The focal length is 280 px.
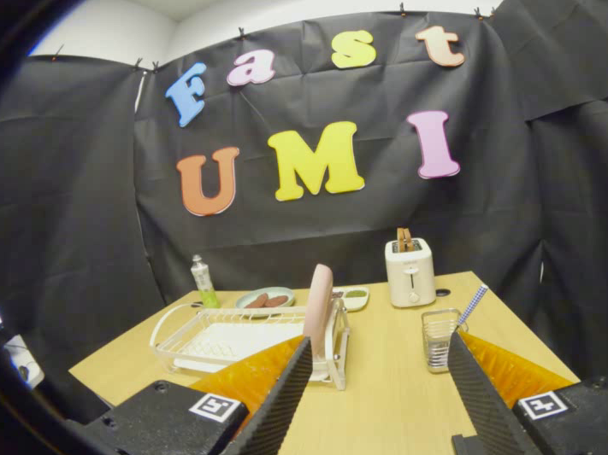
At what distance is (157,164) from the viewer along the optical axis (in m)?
1.164

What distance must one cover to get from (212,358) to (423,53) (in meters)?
1.366

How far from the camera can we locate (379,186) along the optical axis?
38.42 inches

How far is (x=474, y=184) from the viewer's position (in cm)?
88.3

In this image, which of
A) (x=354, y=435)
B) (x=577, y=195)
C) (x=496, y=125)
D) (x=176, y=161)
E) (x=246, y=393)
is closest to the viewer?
(x=246, y=393)

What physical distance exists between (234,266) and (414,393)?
3.057 feet

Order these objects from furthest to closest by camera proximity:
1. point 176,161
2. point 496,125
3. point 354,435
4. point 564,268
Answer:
point 176,161
point 496,125
point 564,268
point 354,435

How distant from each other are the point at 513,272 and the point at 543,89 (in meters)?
0.881

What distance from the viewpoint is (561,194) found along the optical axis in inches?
25.68

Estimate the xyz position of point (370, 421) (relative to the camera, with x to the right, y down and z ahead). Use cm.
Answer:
(6.8, 31.9, 29.1)

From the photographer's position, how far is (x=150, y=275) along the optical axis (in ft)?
3.870

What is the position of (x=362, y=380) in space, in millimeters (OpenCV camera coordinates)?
(81, 304, 400)

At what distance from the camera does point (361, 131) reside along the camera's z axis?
97.3 cm

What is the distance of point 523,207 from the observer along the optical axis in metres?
0.819

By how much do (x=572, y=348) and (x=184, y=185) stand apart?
1.790m

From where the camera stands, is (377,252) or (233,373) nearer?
(233,373)

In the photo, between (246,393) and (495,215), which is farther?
(495,215)

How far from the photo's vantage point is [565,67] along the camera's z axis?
0.422 meters

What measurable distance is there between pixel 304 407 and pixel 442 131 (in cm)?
106.3

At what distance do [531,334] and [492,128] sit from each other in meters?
0.901

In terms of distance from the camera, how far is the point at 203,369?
1.534 feet

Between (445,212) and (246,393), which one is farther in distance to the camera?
(445,212)

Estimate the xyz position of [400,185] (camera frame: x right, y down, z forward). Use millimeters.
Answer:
(348, -179, 956)
